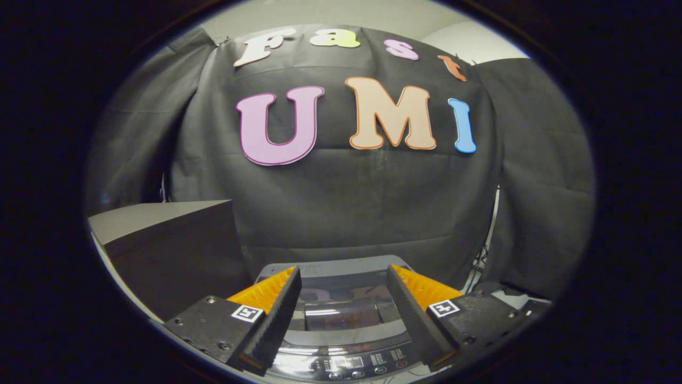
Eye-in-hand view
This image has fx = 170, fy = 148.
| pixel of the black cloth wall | x=351, y=208 |
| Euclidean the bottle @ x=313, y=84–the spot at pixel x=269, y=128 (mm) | Not found. |
